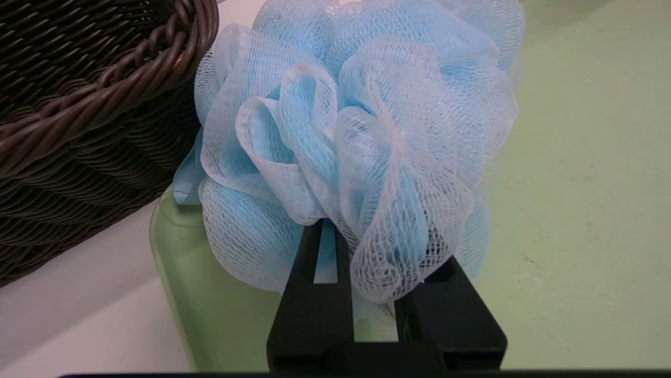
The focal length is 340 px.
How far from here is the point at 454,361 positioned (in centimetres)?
8.8

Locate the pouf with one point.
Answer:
[357,130]

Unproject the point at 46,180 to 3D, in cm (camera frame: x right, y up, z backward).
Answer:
(-11.8, 0.4, -13.7)

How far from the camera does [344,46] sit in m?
0.135

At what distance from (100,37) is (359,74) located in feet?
0.777

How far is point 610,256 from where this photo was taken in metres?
0.153

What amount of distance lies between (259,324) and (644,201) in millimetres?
196

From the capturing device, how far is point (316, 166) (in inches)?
4.81

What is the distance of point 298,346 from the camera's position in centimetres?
8.7

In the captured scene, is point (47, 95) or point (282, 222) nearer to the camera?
point (282, 222)

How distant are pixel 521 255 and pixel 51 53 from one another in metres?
0.333

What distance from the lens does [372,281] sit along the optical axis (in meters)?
0.110

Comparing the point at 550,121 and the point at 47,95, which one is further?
the point at 47,95

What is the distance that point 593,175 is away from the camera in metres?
0.172

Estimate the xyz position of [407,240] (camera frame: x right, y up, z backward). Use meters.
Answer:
(0.022, -0.015, -0.105)

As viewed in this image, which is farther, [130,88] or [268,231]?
[268,231]

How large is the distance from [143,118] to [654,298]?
0.225 meters

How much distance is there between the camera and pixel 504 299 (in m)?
0.152
